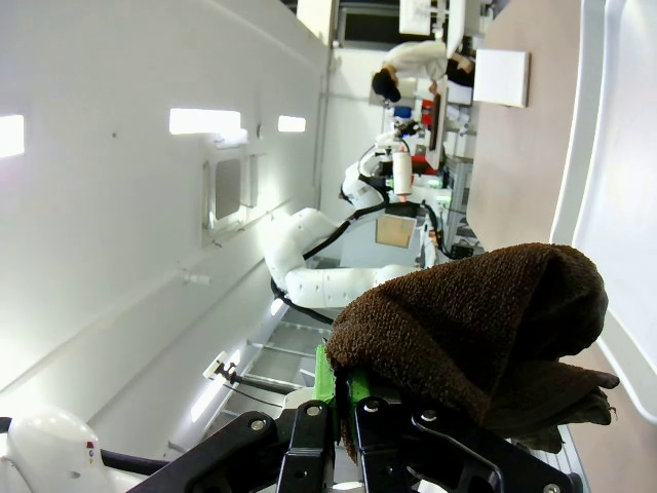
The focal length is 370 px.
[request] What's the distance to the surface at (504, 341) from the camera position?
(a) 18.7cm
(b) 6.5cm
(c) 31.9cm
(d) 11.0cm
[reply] (d)
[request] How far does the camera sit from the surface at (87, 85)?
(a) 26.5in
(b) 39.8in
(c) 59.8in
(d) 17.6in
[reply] (c)
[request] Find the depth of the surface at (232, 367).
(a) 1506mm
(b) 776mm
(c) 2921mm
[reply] (b)
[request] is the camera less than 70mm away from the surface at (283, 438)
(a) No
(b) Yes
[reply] (a)
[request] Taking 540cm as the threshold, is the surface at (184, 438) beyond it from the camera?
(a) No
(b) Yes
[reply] (a)
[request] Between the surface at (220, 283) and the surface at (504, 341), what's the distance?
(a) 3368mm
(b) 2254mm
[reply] (a)
